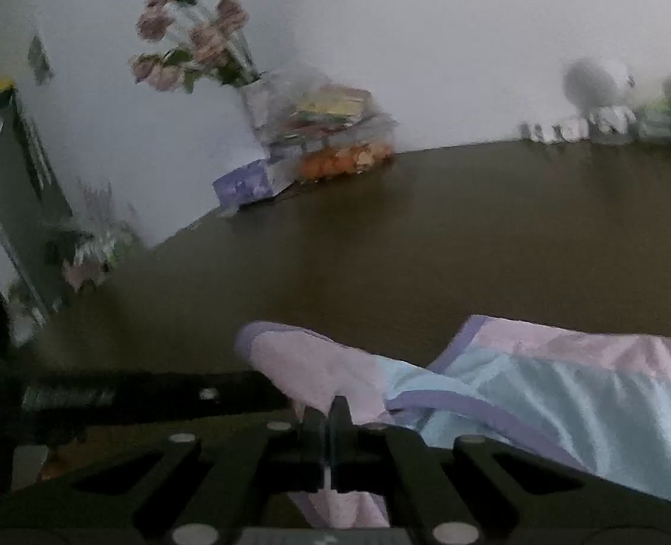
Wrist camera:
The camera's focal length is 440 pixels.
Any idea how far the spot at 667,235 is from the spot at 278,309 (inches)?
14.8
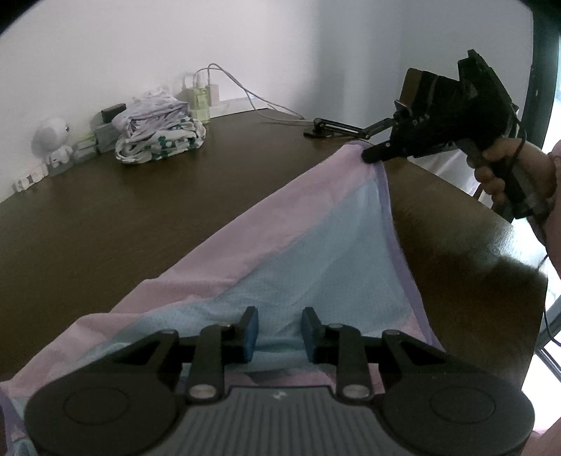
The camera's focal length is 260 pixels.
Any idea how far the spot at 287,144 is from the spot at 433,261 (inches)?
12.0
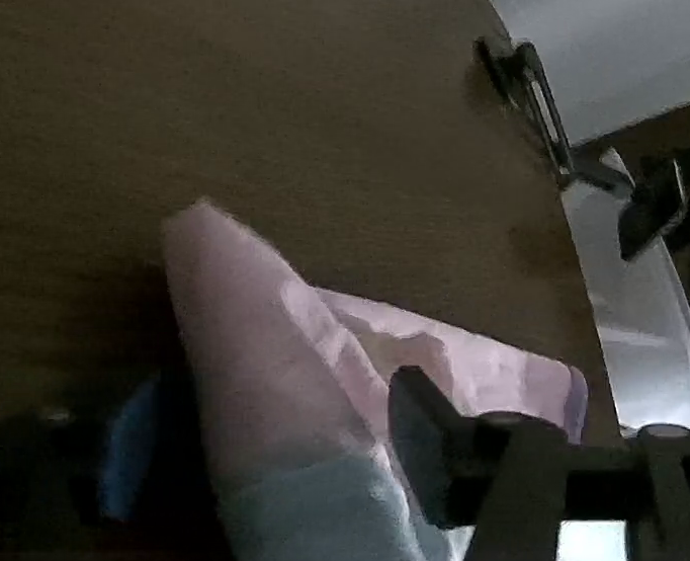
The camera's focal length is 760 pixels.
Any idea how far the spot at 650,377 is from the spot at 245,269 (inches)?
25.8
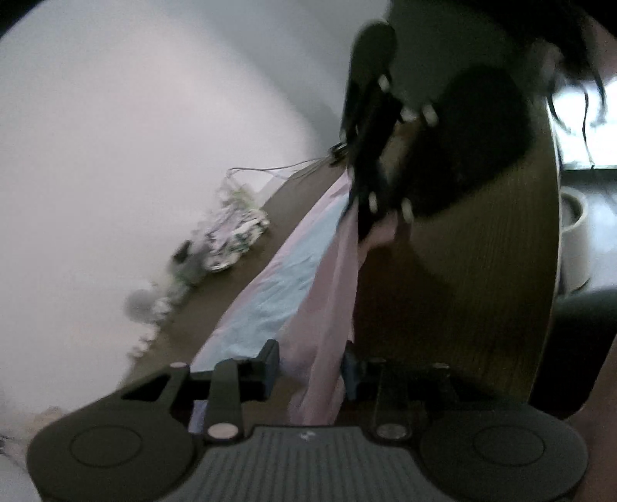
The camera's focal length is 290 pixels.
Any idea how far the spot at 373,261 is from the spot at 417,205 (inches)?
5.4
